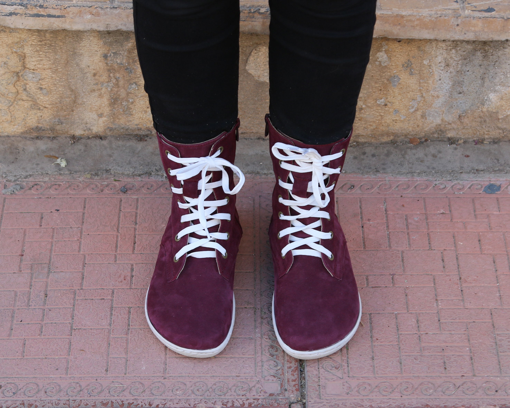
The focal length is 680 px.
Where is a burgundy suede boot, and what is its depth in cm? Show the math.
Pixel: (310, 250)
Opposite edges: (300, 142), (319, 356)
Apparent size = sqrt((319 - 300)^2 + (356 - 142)^2) = 215 px
Actual size ≈ 26.0 cm
Distance from the camera = focal length * actual size / apparent size = 680 * 26.0 / 215 = 82.2 cm
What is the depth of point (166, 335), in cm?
81.5
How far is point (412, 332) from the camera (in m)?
0.853
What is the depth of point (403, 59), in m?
0.943
